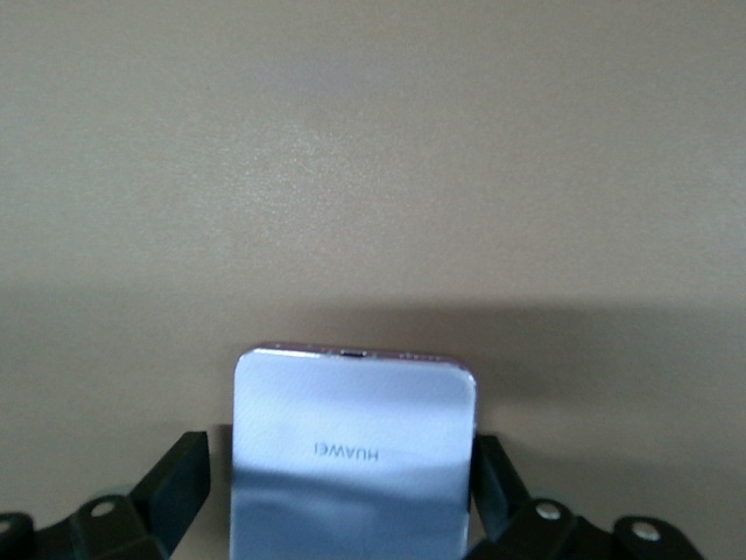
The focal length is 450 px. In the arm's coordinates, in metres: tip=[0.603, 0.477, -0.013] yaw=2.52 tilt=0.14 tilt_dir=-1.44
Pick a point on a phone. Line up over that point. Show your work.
Phone: pixel (351, 456)
Where the gripper would land: (346, 446)
Error right in the image ≈ 0.006 m
Error up in the image ≈ 0.008 m (as if seen from straight overhead; perspective puts the point's pixel below the landing spot)
Image right, in the arm's axes = (cos(yaw), sin(yaw)) = (cos(2.52), sin(2.52)) = (-0.813, 0.582)
Image up, in the arm's axes = (-sin(yaw), cos(yaw)) = (-0.582, -0.813)
Move = error right × image right + error up × image up = 0.006 × (-0.813, 0.582) + 0.008 × (-0.582, -0.813) = (-0.010, -0.003) m
Target = tip + move = (0.603, 0.477) + (-0.010, -0.003) = (0.593, 0.474) m
Length of the move = √((-0.010)² + (-0.003)²) = 0.010 m
Lined up before moving (within 0.02 m)? 0.010 < 0.02, so yes
